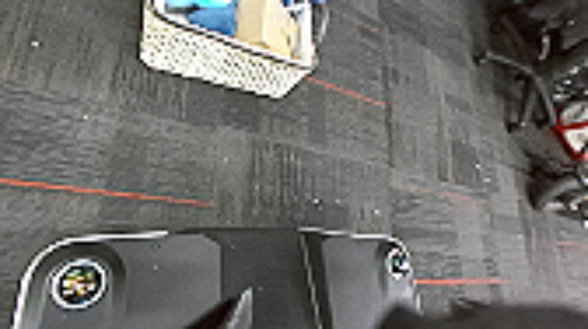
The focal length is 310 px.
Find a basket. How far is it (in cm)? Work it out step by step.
Location: (190, 50)
Edges: (145, 32), (289, 88)
Size in the image = sqrt((289 - 145)**2 + (88 - 32)**2) = 155 px
Real size ~ 36.9 cm
Distance from the camera = focal length * real size / size in the image = 310 * 36.9 / 155 = 73.8 cm
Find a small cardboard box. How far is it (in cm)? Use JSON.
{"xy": [267, 26], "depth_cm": 70.5}
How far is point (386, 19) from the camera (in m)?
1.314
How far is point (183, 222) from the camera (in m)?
0.716
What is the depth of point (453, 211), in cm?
124.8
